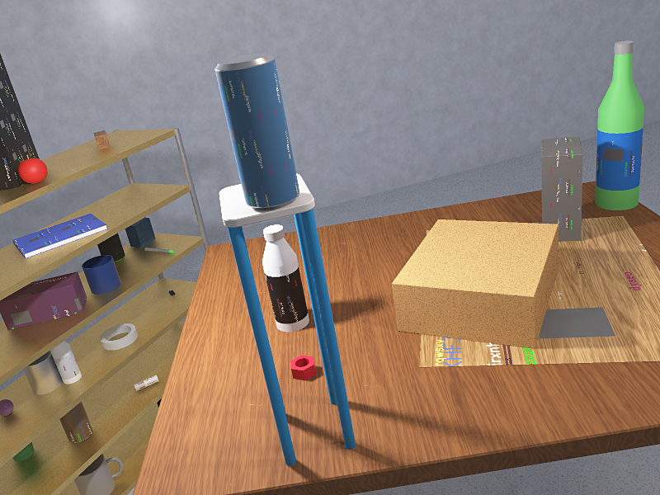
Input: The point at (x=256, y=117) is how far from the camera? Report lengths in centimeters.
Output: 52.5
Input: Less than 60cm from the camera: is that where the box located at (x=563, y=186) is? (Y/N)
Output: N
Input: distance from the nut located at (x=303, y=367) to the can located at (x=258, y=130)? Report lengths in centimeters.
Output: 39.7
Input: Where along the depth axis is the can located at (x=258, y=130), counting from the camera? Report lengths in centimeters.
Output: 53.0
Input: From this vantage point, how far off is the bottle located at (x=284, y=281)? Report lengths in centimeters.
Output: 90.6
Input: Please tell me the depth of the nut located at (x=303, y=367) as seen from the camera. Report lengths in centimeters.
Output: 82.5
Input: camera to the point at (x=436, y=327) longer than camera to the point at (x=73, y=176)? (Y/N)
Output: N
